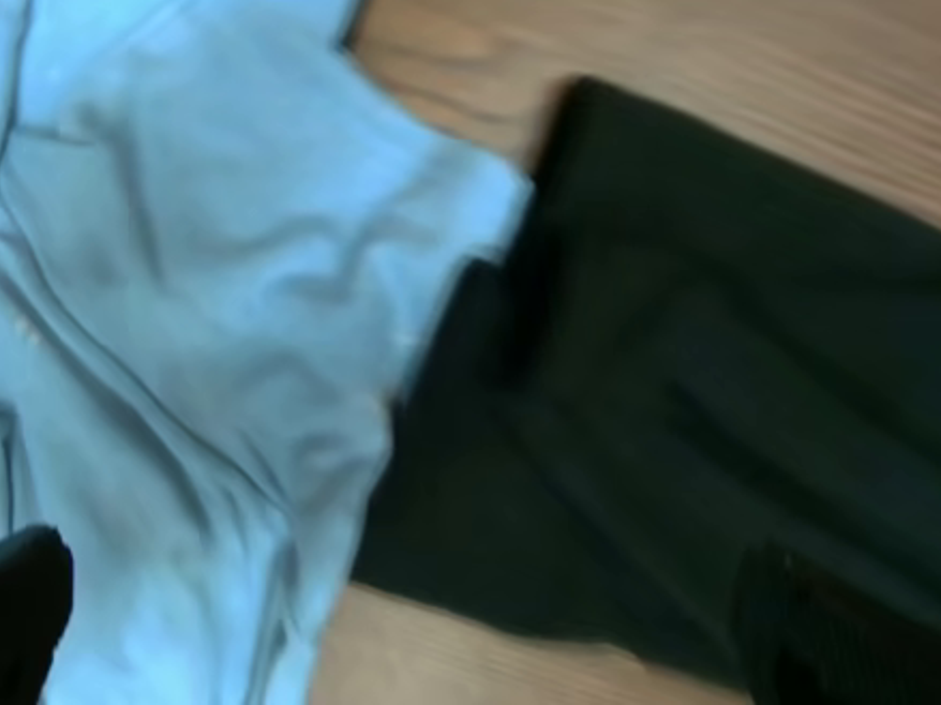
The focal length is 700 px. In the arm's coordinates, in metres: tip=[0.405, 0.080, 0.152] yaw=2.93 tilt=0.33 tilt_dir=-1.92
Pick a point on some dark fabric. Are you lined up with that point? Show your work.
Dark fabric: pixel (742, 369)
Going straight down, the gripper lands at: (383, 367)
Offset right in the picture ≈ 0.125 m
Offset up in the picture ≈ -0.001 m
Picture right, in the arm's axes = (cos(yaw), sin(yaw)) = (cos(2.93), sin(2.93)) = (-0.978, 0.210)
Picture up, in the arm's axes = (-sin(yaw), cos(yaw)) = (-0.210, -0.978)
Move = offset right × picture right + offset up × picture up = 0.125 × (-0.978, 0.210) + (-0.001) × (-0.210, -0.978) = (-0.122, 0.027) m
Goal = tip + move = (0.405, 0.080) + (-0.122, 0.027) = (0.283, 0.107) m
Distance to move = √((-0.122)² + 0.027²) = 0.125 m
Lined up (within 0.02 m)? 0.125 ≥ 0.02, so no
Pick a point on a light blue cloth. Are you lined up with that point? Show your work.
Light blue cloth: pixel (99, 232)
Going straight down, the gripper lands at: (383, 367)
Offset right in the picture ≈ -0.085 m
Offset up in the picture ≈ 0.044 m
Picture right, in the arm's axes = (cos(yaw), sin(yaw)) = (cos(2.93), sin(2.93)) = (-0.978, 0.210)
Picture up, in the arm's axes = (-sin(yaw), cos(yaw)) = (-0.210, -0.978)
Move = offset right × picture right + offset up × picture up = -0.085 × (-0.978, 0.210) + 0.044 × (-0.210, -0.978) = (0.074, -0.061) m
Goal = tip + move = (0.405, 0.080) + (0.074, -0.061) = (0.479, 0.019) m
Distance to move = √(0.074² + (-0.061)²) = 0.096 m
Lined up (within 0.02 m)? 0.096 ≥ 0.02, so no
